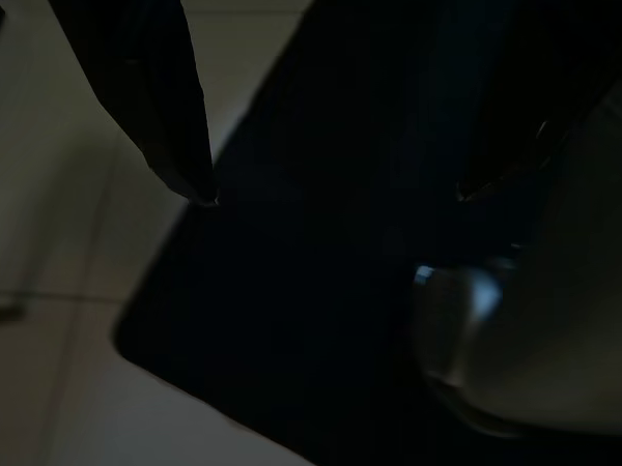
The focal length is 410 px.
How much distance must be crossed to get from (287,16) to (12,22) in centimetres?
60.0

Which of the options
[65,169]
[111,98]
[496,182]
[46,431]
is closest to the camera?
[111,98]

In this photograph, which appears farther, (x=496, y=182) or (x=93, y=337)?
(x=93, y=337)

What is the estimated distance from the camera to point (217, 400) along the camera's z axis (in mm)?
610

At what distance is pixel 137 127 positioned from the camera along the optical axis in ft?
0.26

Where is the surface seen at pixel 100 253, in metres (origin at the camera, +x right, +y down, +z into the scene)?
(-0.372, 0.036, 0.712)

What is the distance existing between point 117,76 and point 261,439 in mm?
615

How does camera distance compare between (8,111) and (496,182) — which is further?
(8,111)

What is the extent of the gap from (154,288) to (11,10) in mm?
730

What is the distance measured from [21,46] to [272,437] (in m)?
0.94

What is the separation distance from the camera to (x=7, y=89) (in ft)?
2.77

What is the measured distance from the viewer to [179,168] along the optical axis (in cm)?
9.1

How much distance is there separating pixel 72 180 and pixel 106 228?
0.14m

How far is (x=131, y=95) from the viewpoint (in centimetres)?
7.1

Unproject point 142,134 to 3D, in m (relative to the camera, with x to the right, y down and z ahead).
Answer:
(-0.033, -0.019, 0.080)

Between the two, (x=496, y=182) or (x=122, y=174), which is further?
(x=122, y=174)

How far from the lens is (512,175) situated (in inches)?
3.77

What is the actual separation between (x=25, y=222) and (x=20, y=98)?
10.79 inches

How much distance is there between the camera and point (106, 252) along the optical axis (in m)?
0.71

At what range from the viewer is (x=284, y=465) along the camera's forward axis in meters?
0.57

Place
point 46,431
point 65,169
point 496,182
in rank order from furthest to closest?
point 65,169, point 46,431, point 496,182

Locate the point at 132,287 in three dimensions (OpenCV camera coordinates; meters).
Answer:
(-0.301, 0.092, 0.680)

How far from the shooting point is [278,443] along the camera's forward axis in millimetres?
583
